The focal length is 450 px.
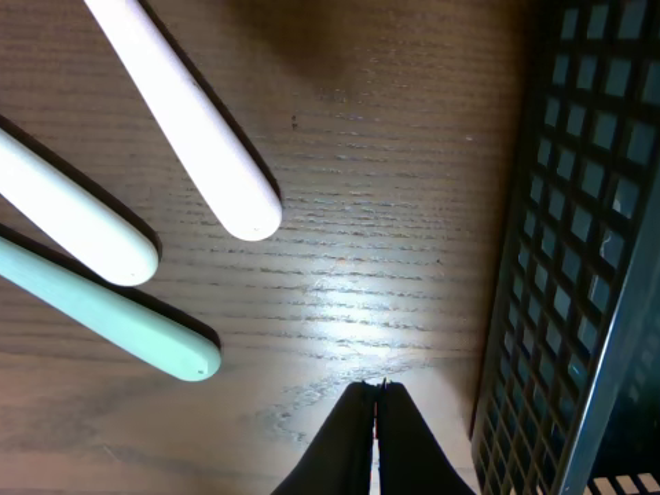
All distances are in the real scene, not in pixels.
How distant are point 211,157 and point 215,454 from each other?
14.3 cm

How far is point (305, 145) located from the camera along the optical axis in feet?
0.509

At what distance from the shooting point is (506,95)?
0.150 metres

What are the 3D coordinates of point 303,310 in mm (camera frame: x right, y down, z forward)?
(-10, 25, 183)

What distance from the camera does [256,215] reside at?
0.162 m

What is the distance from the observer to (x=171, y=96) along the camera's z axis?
0.474 ft

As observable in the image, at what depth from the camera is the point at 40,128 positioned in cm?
15.0

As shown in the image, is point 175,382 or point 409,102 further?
point 175,382

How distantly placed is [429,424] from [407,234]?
4.05 inches

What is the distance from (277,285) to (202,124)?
65mm

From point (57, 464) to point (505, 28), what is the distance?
257 millimetres

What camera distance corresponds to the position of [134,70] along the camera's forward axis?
0.142 meters

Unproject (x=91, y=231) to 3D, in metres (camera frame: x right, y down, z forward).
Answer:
(-0.081, -0.005, 0.160)

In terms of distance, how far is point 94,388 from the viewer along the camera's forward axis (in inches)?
7.65

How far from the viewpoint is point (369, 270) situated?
0.177 metres

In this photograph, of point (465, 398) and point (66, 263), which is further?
point (465, 398)

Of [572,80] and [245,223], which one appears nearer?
[572,80]
